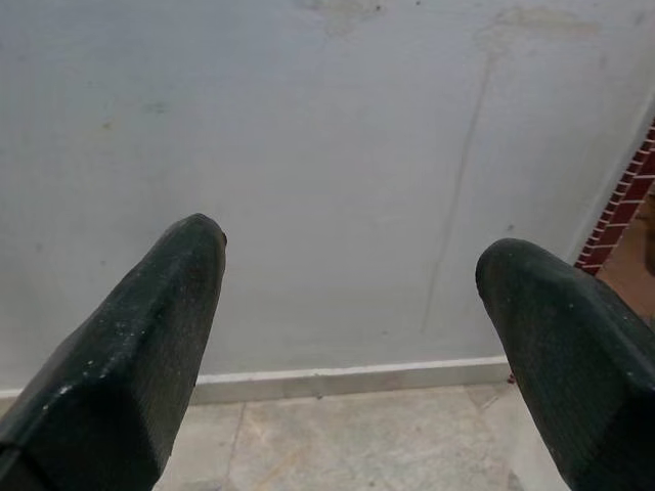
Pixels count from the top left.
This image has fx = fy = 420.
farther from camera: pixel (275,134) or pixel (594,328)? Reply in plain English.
From the camera's viewpoint, the farther of pixel (275,134) and pixel (594,328) is pixel (275,134).

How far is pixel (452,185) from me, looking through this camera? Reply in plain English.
In camera coordinates, pixel (452,185) has a depth of 726 millimeters.

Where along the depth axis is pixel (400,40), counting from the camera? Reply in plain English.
Seen from the camera, pixel (400,40) lies at a depth of 571 millimeters.

